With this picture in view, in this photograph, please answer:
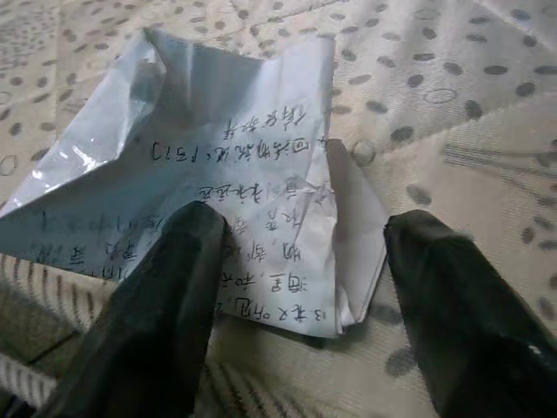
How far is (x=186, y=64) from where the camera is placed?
9.4 centimetres

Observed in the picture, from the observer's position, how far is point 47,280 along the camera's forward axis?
9.4 centimetres

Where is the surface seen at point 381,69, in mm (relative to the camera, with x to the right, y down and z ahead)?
(39, -52, 132)

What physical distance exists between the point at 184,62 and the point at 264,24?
85mm

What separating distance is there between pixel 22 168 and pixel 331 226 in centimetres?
11.2

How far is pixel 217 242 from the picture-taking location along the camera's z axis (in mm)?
90

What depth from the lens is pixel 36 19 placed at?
0.199 meters

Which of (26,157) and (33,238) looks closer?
(33,238)

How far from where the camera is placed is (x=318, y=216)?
3.49 inches

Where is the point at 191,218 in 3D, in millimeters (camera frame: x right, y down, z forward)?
(-22, 3, 89)

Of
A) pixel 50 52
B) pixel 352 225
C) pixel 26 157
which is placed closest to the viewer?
pixel 352 225

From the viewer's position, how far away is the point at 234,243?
10.0 centimetres

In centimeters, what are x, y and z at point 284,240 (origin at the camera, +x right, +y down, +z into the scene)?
(0.2, 0.9, 9.2)

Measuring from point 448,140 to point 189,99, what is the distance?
0.079m

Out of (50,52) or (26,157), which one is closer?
(26,157)

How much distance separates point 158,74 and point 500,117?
0.338 ft

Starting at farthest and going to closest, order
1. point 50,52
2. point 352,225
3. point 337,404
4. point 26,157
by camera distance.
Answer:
point 50,52 > point 26,157 > point 352,225 > point 337,404

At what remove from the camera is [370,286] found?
0.292ft

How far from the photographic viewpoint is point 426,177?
10.4cm

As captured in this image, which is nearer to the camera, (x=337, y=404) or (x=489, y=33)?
(x=337, y=404)

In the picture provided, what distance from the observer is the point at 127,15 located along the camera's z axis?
0.186 m

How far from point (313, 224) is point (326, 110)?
0.030 m

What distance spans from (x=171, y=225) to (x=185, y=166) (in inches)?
0.96
